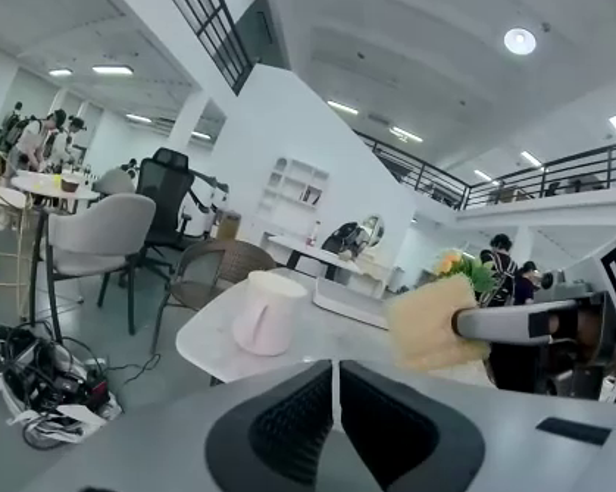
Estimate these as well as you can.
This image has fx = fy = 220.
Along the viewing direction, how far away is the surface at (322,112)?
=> around 3.56 metres
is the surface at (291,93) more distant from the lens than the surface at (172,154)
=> yes
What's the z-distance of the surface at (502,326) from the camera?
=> around 0.13 metres
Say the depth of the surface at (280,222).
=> around 3.58 metres
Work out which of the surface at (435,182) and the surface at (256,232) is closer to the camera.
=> the surface at (256,232)
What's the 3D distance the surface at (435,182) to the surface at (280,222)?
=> around 4.06 metres
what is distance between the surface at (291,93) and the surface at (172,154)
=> around 2.72 metres
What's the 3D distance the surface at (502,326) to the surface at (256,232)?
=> around 3.60 metres
